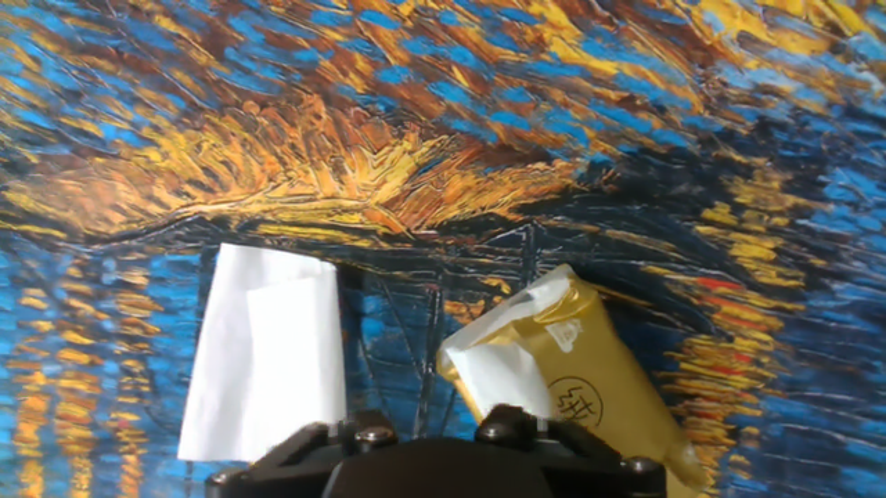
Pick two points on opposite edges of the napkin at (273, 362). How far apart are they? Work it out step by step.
Actual size ≈ 9.0 cm
Edges: (196, 349), (344, 375)
Size in the image = √((344 − 196)² + (375 − 349)²) = 150 px
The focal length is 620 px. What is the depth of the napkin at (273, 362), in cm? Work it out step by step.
Distance = focal length × actual size ÷ size in the image = 620 × 9.0 ÷ 150 = 37.2 cm
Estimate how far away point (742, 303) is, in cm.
35.4
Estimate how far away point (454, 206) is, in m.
0.363
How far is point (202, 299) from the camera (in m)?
0.384
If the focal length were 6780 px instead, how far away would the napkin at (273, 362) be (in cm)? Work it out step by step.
Distance = focal length × actual size ÷ size in the image = 6780 × 9.0 ÷ 150 = 406.8 cm
